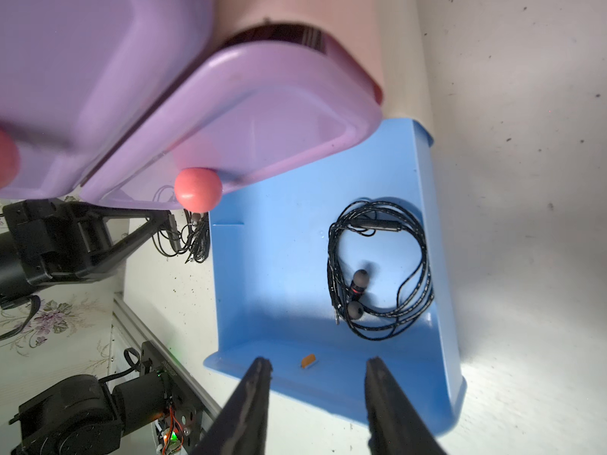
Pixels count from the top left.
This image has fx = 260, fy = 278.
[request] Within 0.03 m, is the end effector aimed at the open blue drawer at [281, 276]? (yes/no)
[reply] no
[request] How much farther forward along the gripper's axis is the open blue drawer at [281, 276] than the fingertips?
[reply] Close to 0.14 m.
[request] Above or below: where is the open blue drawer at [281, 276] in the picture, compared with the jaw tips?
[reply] In the picture, the open blue drawer at [281, 276] is above the jaw tips.
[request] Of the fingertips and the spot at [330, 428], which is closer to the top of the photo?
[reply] The fingertips are closer to the top edge than the spot at [330, 428].
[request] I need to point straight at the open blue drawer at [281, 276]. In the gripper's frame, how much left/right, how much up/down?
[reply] It's 0.03 m to the left and 0.06 m down in the gripper's frame.
